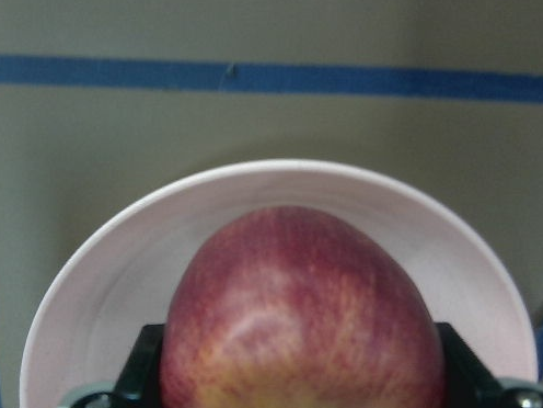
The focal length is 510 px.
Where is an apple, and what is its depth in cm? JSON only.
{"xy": [301, 365], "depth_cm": 10.2}
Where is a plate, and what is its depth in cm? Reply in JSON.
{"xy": [114, 287], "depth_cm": 19.4}
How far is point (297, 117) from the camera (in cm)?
18.9
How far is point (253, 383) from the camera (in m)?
0.10
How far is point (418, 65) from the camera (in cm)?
18.5
